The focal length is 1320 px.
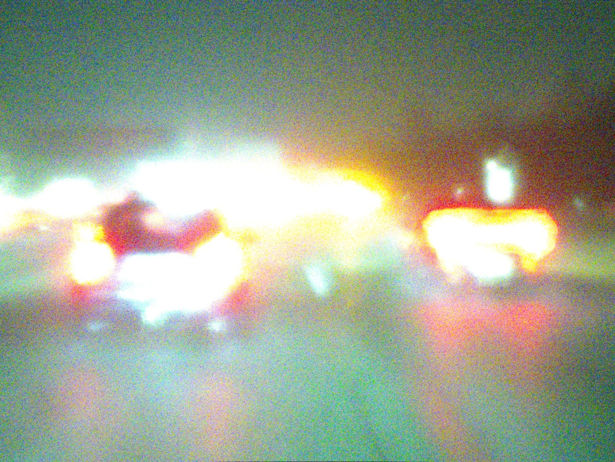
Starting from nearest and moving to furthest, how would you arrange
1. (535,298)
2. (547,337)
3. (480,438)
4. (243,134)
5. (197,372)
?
(480,438) → (197,372) → (547,337) → (535,298) → (243,134)

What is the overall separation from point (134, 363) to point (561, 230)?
8.20m

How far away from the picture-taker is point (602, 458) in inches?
292

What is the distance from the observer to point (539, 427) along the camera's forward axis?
832 cm

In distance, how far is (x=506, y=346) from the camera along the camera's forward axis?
12422 millimetres

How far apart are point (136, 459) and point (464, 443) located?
79.6 inches

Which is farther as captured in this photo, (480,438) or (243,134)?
(243,134)

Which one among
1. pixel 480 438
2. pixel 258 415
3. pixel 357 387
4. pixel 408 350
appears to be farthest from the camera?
pixel 408 350

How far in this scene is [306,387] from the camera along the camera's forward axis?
9705 mm

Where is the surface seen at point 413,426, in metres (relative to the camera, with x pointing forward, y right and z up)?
(8.24, 0.66, -1.21)

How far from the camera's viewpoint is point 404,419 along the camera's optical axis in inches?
338

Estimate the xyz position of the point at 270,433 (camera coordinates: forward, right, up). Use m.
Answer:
(7.95, -0.23, -1.21)

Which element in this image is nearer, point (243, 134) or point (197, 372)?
point (197, 372)

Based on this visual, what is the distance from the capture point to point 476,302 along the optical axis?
54.8 ft

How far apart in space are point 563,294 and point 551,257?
1.74 feet

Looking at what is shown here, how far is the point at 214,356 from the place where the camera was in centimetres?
1140

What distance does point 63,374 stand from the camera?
35.7 ft

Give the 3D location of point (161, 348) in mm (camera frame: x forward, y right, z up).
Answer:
(11492, -1272, -1015)

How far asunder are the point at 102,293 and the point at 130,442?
12.6 ft

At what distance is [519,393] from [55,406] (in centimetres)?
335

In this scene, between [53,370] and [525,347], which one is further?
[525,347]

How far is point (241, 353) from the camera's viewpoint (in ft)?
37.9

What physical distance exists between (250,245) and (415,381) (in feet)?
7.17
